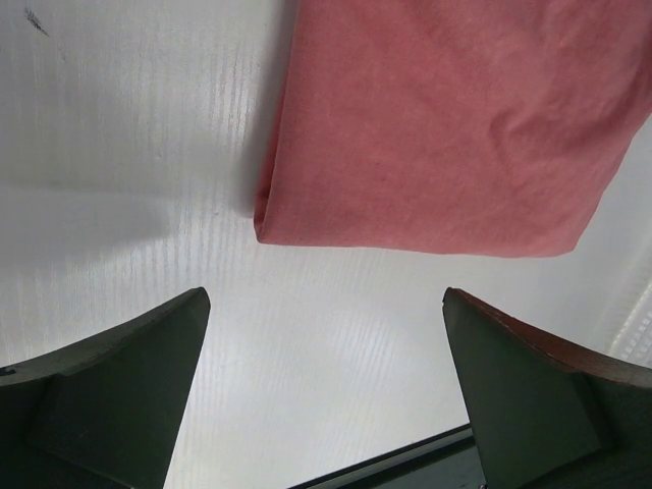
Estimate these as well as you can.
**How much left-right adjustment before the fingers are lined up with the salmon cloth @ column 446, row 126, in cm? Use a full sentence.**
To be in line with the salmon cloth @ column 446, row 126, the fingertips should slide 6.3 centimeters to the right.

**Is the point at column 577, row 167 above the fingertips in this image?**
Yes.

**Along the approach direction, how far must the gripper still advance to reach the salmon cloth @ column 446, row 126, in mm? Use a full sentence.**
Along where the gripper points, the separation between its tips and the salmon cloth @ column 446, row 126 is 93 millimeters.

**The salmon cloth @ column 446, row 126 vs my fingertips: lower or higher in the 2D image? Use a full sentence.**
In the 2D image, the salmon cloth @ column 446, row 126 appears higher than the fingertips.

